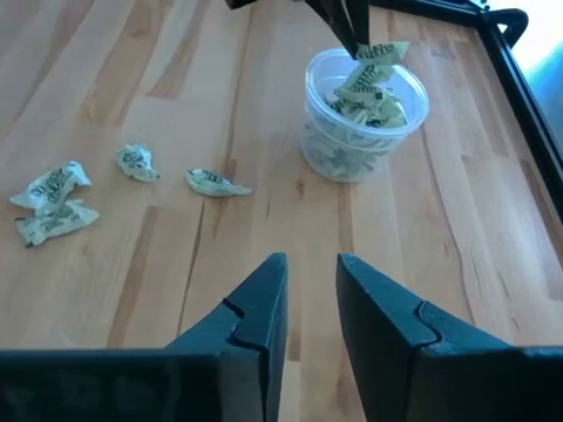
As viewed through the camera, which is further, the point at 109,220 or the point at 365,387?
the point at 109,220

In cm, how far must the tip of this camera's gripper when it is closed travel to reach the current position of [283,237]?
20.9

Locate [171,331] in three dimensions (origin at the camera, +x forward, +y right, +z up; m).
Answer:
(0.260, -0.075, -0.082)

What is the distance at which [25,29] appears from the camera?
0.403 metres

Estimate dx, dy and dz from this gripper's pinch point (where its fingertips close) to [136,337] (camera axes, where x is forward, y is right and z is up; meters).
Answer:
(0.145, -0.108, -0.066)

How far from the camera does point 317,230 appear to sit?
0.328 metres

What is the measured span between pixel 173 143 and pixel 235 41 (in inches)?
7.12

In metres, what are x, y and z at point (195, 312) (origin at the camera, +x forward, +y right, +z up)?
(0.271, -0.061, -0.072)

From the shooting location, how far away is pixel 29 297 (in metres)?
0.256

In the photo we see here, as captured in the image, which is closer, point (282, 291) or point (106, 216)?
point (282, 291)

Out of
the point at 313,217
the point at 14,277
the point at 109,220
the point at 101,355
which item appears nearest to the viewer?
the point at 101,355

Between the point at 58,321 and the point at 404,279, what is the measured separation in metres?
0.258

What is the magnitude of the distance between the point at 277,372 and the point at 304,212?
25.7cm

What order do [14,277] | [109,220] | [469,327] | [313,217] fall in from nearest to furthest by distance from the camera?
[469,327], [14,277], [109,220], [313,217]

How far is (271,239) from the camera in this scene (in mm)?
314

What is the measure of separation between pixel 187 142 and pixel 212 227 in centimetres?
9.5

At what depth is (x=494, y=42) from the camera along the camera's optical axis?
1.798 feet

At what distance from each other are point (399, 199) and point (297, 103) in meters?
0.151

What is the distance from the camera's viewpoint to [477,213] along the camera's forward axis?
1.221 ft

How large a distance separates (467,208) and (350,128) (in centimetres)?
16.9

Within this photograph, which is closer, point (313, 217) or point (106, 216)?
point (106, 216)

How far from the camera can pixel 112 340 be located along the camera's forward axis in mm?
251

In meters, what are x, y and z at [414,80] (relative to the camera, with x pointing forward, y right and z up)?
(0.332, 0.117, 0.115)

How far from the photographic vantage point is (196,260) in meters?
0.292

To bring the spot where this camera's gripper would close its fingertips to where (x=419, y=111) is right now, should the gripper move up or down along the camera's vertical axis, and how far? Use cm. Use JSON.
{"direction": "up", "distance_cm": 9.9}

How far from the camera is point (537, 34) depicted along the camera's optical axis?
2.501m

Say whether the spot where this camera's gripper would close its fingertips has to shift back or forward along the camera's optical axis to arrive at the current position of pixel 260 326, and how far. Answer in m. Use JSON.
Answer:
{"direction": "back", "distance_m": 0.043}
